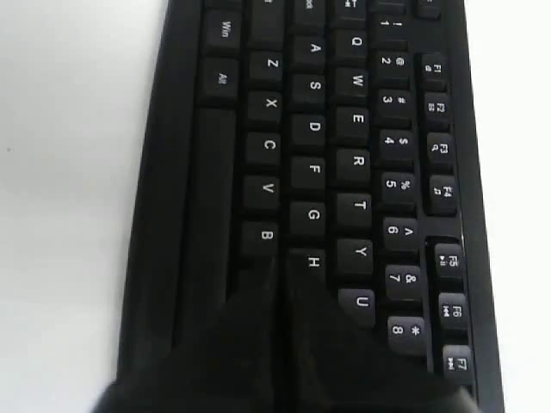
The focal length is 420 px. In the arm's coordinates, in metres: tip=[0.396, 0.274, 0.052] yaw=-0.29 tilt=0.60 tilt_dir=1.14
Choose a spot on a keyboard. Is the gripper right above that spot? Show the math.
Keyboard: pixel (311, 133)
Going straight down, the gripper lands at: (265, 303)
Offset right in the image: about 0.019 m
Offset up in the image: about 0.069 m
Image right, in the arm's axes = (cos(yaw), sin(yaw)) = (cos(-0.29), sin(-0.29)) = (0.958, -0.286)
Image up, in the arm's axes = (-sin(yaw), cos(yaw)) = (0.286, 0.958)
Move = offset right * image right + offset up * image up = 0.019 * (0.958, -0.286) + 0.069 * (0.286, 0.958) = (0.038, 0.061) m
New position = tip + move = (0.396, 0.274) + (0.038, 0.061) = (0.434, 0.335) m
Length of the move = sqrt(0.038^2 + 0.061^2) = 0.072 m
Lined up (within 0.02 m)? 0.072 >= 0.02, so no
